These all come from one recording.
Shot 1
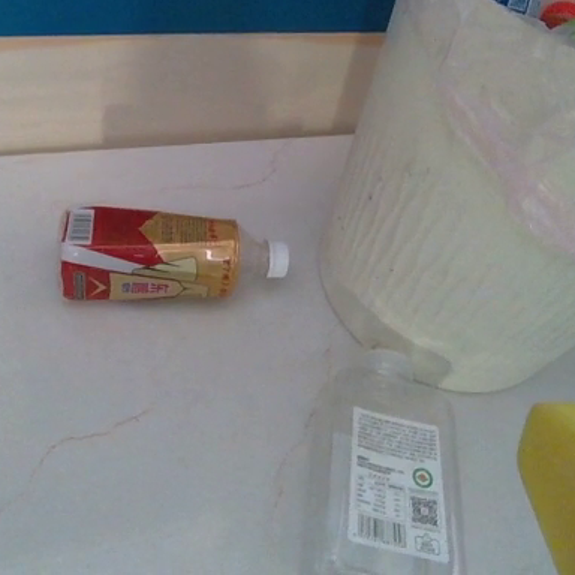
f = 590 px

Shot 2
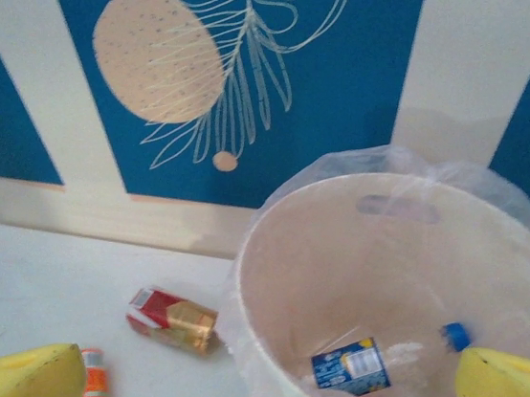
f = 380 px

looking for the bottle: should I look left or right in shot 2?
right

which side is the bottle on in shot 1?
right

